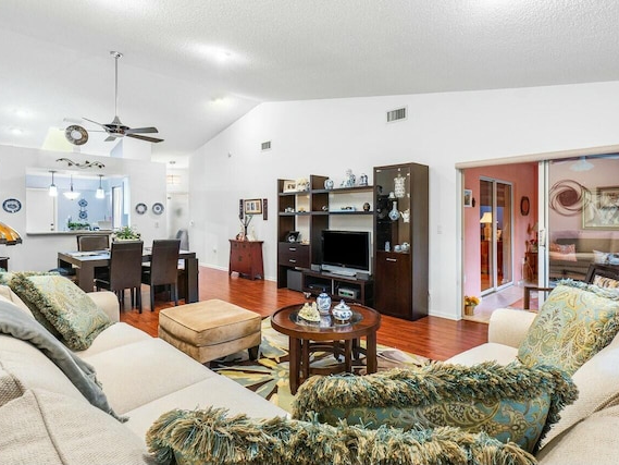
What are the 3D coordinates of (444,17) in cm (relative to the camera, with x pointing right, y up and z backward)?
(98, 156, -262)

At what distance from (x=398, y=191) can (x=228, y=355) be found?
2.93m

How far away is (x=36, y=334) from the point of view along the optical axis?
3.89 feet

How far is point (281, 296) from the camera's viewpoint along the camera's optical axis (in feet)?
19.0

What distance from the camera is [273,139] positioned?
23.1 feet

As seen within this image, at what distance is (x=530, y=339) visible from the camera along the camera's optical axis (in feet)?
6.00

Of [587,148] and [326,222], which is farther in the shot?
[326,222]

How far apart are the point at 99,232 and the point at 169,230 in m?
4.07

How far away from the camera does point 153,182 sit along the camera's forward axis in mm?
8383

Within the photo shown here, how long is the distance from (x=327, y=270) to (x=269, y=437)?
5.00 m

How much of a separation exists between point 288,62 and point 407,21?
172cm

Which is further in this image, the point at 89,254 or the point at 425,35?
the point at 89,254

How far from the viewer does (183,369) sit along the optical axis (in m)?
1.92

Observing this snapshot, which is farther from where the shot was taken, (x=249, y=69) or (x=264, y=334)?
(x=249, y=69)

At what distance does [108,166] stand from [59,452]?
832 centimetres

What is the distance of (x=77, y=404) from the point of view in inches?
30.5

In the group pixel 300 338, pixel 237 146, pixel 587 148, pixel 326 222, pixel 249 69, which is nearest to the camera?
pixel 300 338

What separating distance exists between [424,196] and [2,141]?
31.9 ft

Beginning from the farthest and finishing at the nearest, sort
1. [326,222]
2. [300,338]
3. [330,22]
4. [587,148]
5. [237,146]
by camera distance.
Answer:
[237,146], [326,222], [587,148], [330,22], [300,338]

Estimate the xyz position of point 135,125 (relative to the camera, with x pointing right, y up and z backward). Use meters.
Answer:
(-3.74, 2.29, -7.83)

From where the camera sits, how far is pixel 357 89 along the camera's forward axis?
16.0 feet

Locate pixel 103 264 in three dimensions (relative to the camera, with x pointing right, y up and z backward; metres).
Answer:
(-2.61, -0.40, -4.64)

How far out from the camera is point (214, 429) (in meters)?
0.62
